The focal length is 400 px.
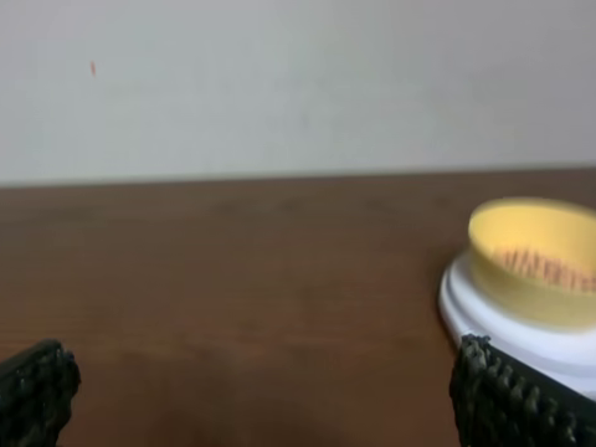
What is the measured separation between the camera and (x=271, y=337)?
32.3cm

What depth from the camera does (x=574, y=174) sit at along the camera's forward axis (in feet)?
2.126

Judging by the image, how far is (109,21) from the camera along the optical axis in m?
0.497

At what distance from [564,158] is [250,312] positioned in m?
0.589

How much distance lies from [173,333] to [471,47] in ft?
1.740

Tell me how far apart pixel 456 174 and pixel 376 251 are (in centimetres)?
26.8

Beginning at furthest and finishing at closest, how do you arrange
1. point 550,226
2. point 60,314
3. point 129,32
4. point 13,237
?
point 129,32 → point 13,237 → point 550,226 → point 60,314

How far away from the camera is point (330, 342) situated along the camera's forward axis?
32.3cm

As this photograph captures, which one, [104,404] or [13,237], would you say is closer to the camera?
[104,404]

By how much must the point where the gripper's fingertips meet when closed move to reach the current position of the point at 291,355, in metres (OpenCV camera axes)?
(0.003, 0.067, 0.213)

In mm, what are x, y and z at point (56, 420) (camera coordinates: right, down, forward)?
(-55, 45, 87)

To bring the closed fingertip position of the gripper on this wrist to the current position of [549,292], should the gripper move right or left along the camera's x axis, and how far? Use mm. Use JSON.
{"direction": "right", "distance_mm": 171}

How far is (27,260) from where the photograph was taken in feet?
1.319

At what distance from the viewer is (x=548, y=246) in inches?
14.05

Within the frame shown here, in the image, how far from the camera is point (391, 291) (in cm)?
38.0

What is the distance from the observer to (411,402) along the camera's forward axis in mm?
278

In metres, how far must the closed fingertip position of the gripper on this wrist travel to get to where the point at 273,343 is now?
0.232

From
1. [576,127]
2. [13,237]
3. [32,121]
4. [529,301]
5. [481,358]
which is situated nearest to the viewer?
[481,358]

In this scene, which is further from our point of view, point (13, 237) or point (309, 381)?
point (13, 237)

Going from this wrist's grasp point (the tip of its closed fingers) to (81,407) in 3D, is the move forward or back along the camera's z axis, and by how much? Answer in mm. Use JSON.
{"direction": "forward", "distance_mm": 163}

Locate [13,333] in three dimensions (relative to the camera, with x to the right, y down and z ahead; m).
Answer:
(-0.234, 0.091, 0.312)

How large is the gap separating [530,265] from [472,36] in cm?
36.3

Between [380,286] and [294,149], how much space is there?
28.8cm

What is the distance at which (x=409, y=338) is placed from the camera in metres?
0.329

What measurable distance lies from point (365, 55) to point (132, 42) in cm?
31.1

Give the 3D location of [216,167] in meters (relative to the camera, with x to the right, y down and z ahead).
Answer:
(-0.124, -0.086, 0.606)
